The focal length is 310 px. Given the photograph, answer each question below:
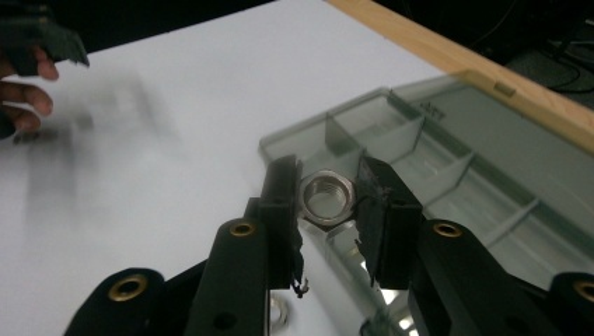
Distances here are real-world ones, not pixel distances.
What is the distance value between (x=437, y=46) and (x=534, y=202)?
31.7cm

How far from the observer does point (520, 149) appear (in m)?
0.272

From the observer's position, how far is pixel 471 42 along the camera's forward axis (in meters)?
1.405

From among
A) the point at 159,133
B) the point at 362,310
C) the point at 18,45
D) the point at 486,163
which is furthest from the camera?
the point at 159,133

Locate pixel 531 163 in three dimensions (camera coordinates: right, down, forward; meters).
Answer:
(0.204, -0.004, 0.262)

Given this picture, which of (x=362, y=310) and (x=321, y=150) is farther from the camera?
(x=321, y=150)

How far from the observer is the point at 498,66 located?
1.295ft

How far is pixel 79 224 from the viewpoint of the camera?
245mm

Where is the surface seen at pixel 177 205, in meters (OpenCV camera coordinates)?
(-0.099, 0.031, 0.253)

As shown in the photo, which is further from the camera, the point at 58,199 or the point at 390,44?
the point at 390,44

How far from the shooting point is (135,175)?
0.276 meters

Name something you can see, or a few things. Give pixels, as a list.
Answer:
- box lid [427, 105]
- silver hex nut [325, 198]

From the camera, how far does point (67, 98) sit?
360 millimetres

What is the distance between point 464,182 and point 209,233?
0.683ft

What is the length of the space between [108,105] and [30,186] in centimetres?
11.7

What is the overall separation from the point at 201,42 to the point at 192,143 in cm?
20.5

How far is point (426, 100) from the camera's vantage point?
30.8 centimetres

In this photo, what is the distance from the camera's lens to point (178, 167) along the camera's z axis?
28.0cm
